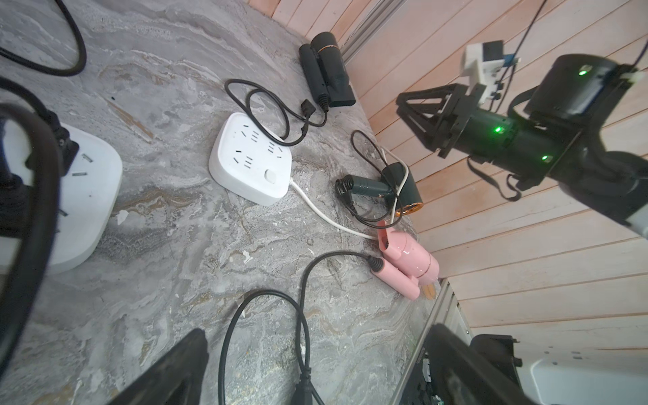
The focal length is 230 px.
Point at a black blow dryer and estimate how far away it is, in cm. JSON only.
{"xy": [320, 56], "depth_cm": 49.8}
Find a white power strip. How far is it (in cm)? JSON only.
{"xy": [250, 163], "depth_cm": 26.8}
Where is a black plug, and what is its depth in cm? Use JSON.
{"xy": [304, 385], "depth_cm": 23.0}
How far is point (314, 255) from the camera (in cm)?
32.9
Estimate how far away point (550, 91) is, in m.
0.260
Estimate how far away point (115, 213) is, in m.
0.189
